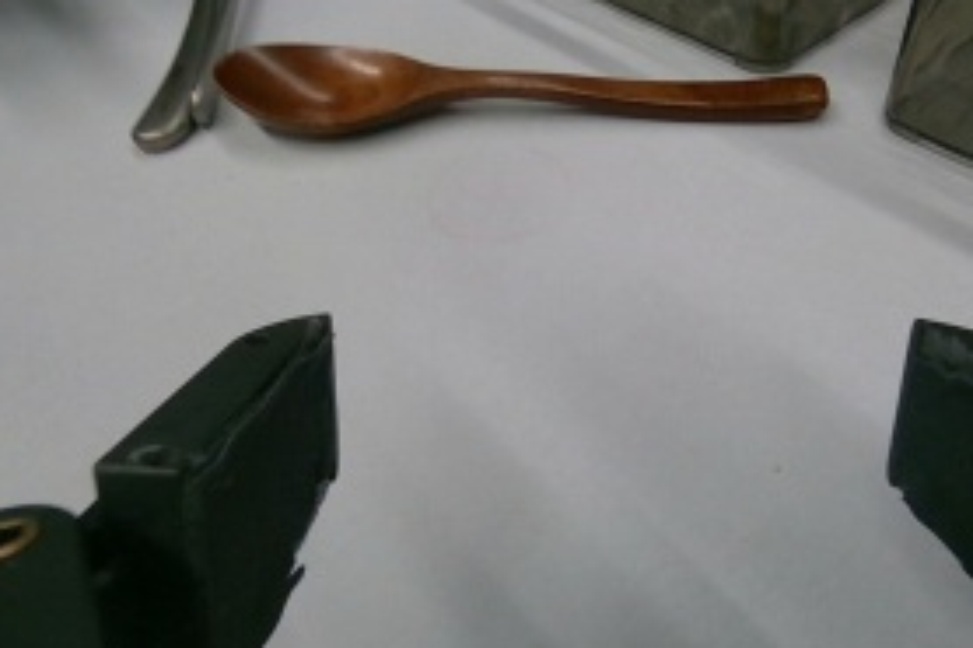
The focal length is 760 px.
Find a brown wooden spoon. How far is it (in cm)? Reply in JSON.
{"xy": [320, 92], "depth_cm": 22.7}
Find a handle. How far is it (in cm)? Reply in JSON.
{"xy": [778, 99], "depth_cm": 21.4}
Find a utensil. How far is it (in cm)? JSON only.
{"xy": [180, 110], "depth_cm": 24.0}
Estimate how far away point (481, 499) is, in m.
0.146
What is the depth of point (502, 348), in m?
0.171
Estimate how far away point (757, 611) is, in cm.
12.8
